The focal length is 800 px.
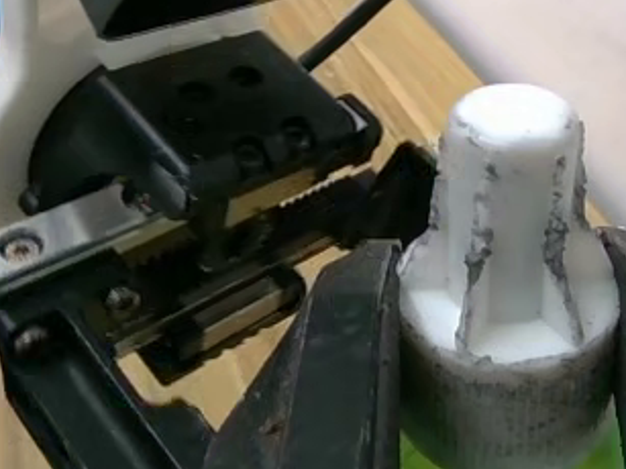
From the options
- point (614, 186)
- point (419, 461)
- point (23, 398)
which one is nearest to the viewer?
point (419, 461)

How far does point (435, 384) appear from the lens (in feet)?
0.28

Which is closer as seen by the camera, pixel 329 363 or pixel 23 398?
pixel 329 363

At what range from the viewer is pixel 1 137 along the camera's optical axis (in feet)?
0.47

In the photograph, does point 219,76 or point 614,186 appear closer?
point 219,76

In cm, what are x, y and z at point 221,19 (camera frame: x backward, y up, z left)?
(-14.2, 3.8, 1.6)

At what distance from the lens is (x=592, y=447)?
3.55 inches

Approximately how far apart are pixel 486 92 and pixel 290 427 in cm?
4.0

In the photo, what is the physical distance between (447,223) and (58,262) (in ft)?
0.24

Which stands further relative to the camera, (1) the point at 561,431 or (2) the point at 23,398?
(2) the point at 23,398

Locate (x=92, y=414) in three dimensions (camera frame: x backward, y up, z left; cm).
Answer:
(-12.1, -2.6, 3.1)

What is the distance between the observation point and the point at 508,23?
17.00 inches

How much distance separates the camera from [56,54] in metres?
0.13

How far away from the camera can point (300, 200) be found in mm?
160

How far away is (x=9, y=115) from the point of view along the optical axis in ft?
0.46

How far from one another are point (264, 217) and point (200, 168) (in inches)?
1.16

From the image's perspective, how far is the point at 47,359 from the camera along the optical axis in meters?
0.13

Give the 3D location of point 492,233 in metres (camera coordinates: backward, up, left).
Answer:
(-0.080, 0.000, -0.018)

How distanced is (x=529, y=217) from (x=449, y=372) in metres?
0.02

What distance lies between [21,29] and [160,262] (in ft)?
0.15

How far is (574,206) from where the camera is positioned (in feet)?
0.27

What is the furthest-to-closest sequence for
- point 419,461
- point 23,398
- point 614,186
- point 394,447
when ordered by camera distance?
point 614,186 > point 23,398 > point 419,461 > point 394,447
